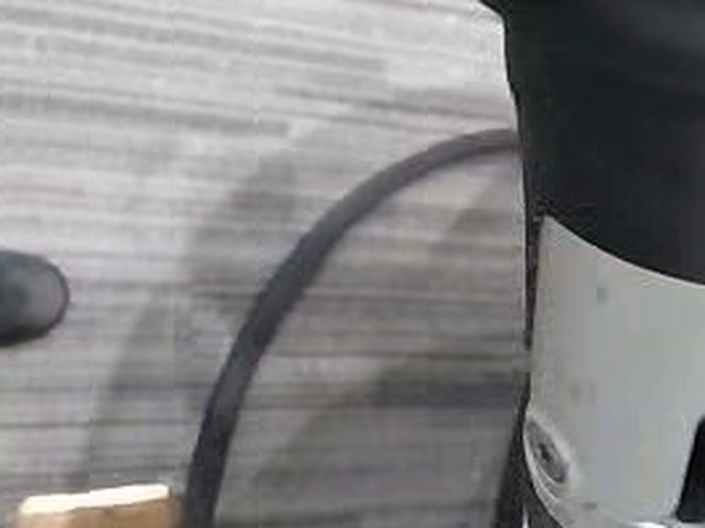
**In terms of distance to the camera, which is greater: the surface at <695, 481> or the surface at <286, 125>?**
The surface at <286, 125>.

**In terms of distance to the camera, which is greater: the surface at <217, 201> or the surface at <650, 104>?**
The surface at <217, 201>.

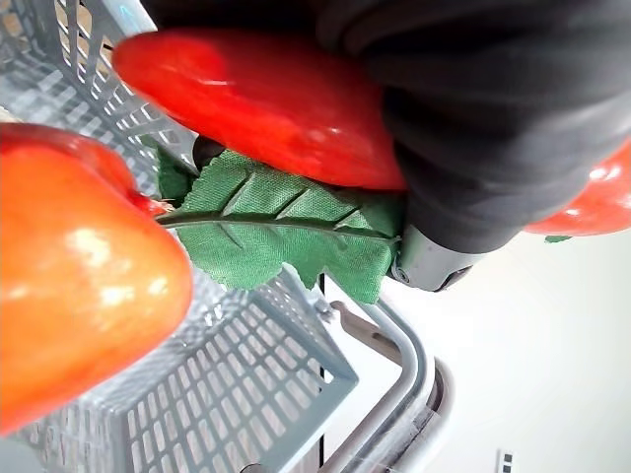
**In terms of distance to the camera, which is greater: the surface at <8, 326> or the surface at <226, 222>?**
The surface at <226, 222>.

